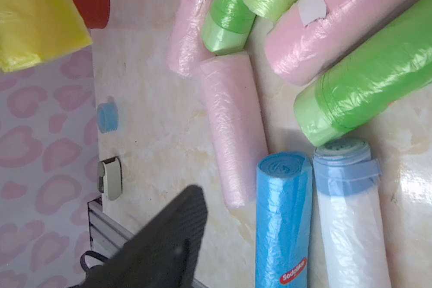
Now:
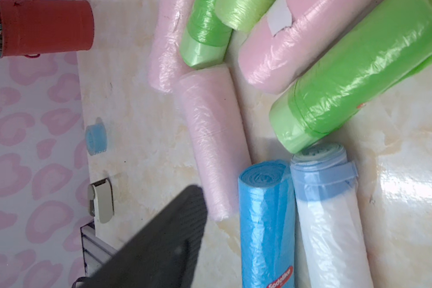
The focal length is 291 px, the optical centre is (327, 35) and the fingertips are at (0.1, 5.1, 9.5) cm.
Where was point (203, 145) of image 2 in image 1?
[222, 132]
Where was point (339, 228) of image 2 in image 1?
[361, 225]
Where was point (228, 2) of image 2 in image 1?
out of view
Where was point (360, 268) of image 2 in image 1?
[379, 266]
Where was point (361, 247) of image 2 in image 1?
[381, 245]
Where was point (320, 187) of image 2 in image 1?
[344, 182]
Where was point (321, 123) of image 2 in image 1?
[349, 118]
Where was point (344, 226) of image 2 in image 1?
[366, 223]
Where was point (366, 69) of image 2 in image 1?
[403, 67]
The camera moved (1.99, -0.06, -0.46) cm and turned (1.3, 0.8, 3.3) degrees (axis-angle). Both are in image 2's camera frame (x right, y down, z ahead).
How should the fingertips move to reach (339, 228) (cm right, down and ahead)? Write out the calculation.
In image 1: (361, 225)
Lens distortion: small
Without the rotation = (361, 225) rotated by (-1.3, -0.8, -3.3) degrees = (369, 232)
Parallax in x = 369 - 339 = 30 px
Pixels from centre = 369 - 327 = 42 px
Depth = (focal length × move right - pixels from centre × move ahead) / parallax = (291 × 1.99 - 42 × (-0.46)) / 30 = (579.09 - (-19.32)) / 30 = 598.41 / 30 = 19.9 cm
Right of the camera ≈ 0.8 cm
Down from the camera ≈ 12.3 cm
Offset = (right, down, depth) - fingertips = (0.8, 12.3, 19.9) - (0.1, 5.1, 9.5) = (0.7, 7.2, 10.4) cm
Between the fingers? no
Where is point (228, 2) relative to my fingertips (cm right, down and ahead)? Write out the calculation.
In image 1: out of view, so can't triangulate
Estimated depth ≈ 24.1 cm
Right of the camera ≈ -8.2 cm
Down from the camera ≈ -2.5 cm
Offset = (right, down, depth) - fingertips = (-8.2, -2.5, 24.1) - (0.1, 5.1, 9.5) = (-8.3, -7.6, 14.6) cm
Between the fingers? no
